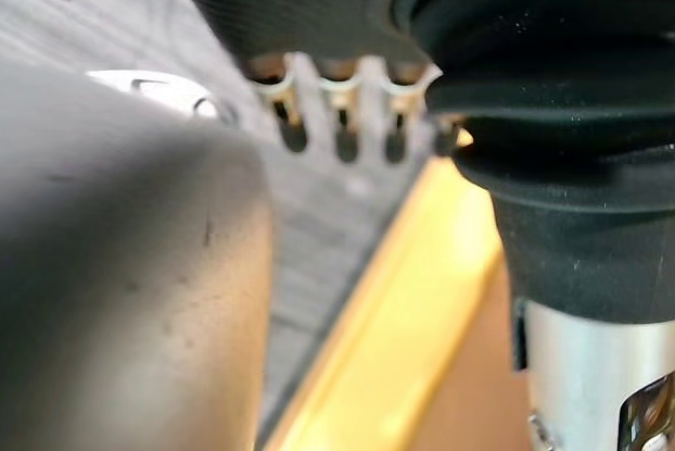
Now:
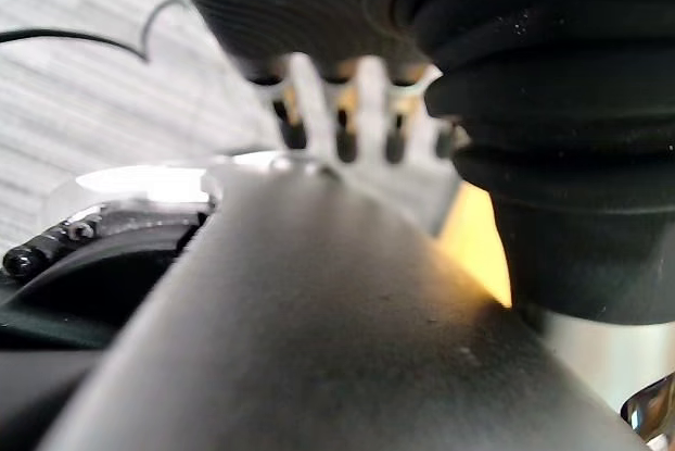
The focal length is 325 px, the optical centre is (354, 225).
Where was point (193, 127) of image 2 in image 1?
[140, 68]
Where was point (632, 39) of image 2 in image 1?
on the gripper
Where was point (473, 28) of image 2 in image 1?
on the gripper
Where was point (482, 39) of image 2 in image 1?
on the gripper
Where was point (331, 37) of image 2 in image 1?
on the gripper
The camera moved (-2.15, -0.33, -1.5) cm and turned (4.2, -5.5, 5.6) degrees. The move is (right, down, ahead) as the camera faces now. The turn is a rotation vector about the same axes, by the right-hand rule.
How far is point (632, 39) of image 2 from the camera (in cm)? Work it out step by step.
In image 1: it moves with the camera, so can't triangulate
Depth by eye ≈ 4.5 cm
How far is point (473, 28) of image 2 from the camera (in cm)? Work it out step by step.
In image 1: it moves with the camera, so can't triangulate
Depth by eye ≈ 5.5 cm
